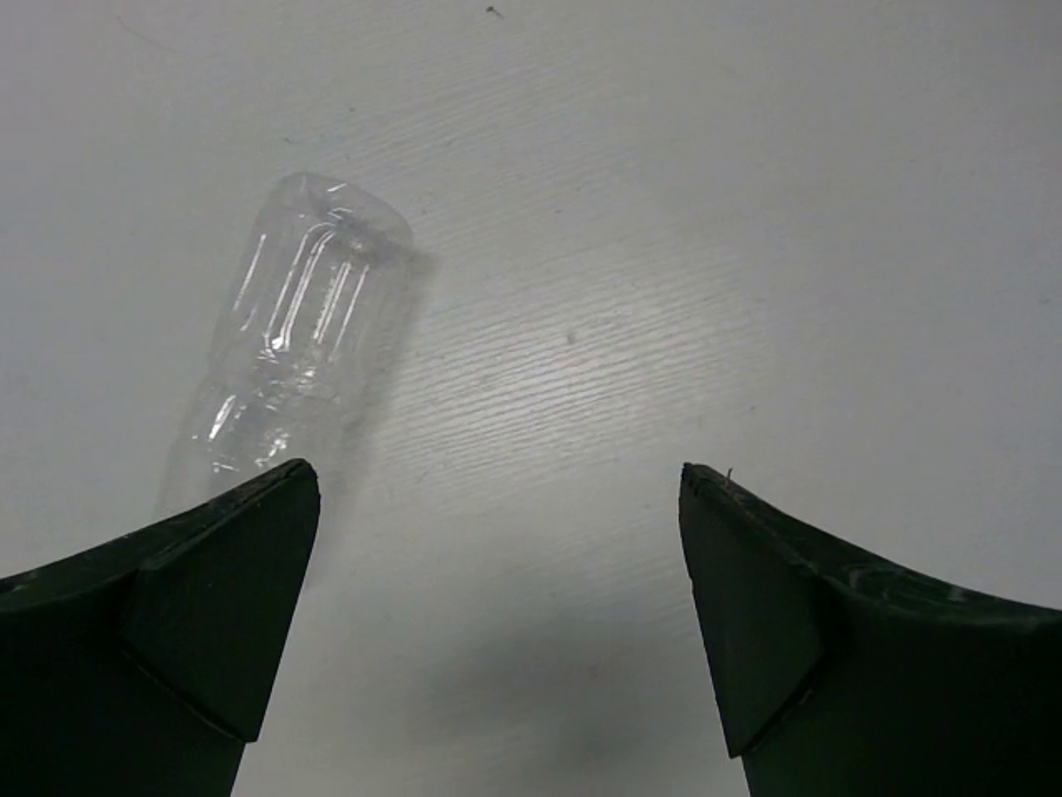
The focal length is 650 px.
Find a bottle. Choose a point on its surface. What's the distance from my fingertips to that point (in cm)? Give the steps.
Where the fingertips would meet: pixel (494, 478), depth ≈ 14.9 cm
Bottle: pixel (304, 331), depth ≈ 31.7 cm
Ahead = object depth − fingertip depth = 31.7 − 14.9 = 16.8 cm
Right of the fingertips ≈ -9.9 cm
Down from the fingertips ≈ -5.3 cm
Straight-line distance = √(ahead² + right² + down²) = √(16.8² + (-9.9)² + (-5.3)²) = 20.2 cm
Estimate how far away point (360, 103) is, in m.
0.331
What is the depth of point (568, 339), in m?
0.307
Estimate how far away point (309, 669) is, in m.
0.296
